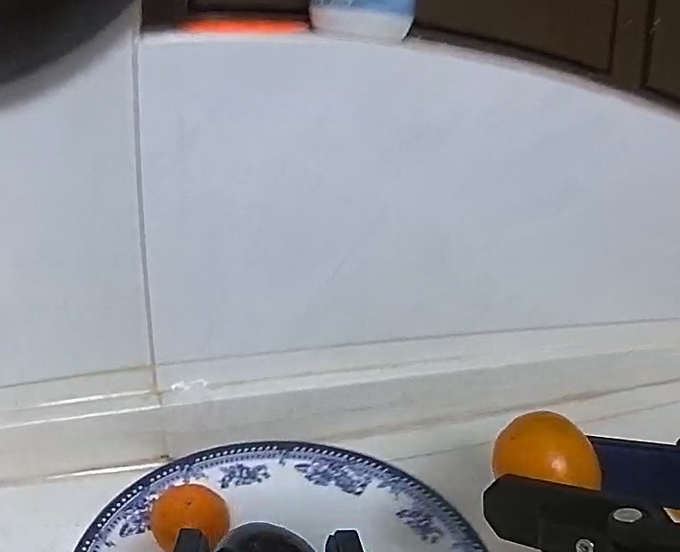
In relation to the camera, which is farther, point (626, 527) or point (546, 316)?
point (546, 316)

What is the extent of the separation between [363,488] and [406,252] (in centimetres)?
14.4

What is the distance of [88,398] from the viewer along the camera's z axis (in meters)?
0.300

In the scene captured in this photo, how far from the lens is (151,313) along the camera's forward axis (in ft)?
0.980

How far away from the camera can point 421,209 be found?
13.16 inches

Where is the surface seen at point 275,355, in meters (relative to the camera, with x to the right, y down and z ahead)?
(-0.040, 0.049, 0.339)

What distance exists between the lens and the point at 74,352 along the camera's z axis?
0.289 meters

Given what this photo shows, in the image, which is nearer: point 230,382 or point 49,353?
point 49,353

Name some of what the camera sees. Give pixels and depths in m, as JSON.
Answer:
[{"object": "white tiled wall", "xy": [319, 225], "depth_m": 0.314}]

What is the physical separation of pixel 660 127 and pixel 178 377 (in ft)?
1.308

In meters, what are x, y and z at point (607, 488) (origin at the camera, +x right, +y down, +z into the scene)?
(0.083, 0.058, 0.145)

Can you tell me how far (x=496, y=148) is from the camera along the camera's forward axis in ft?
1.098

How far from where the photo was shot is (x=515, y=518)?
0.440 feet

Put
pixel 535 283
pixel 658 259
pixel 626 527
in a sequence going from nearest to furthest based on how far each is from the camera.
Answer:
1. pixel 626 527
2. pixel 535 283
3. pixel 658 259

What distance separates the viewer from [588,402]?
0.440 metres

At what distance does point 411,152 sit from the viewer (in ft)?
1.038

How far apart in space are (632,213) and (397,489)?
28.5 centimetres

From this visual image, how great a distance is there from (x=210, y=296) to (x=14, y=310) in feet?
0.363
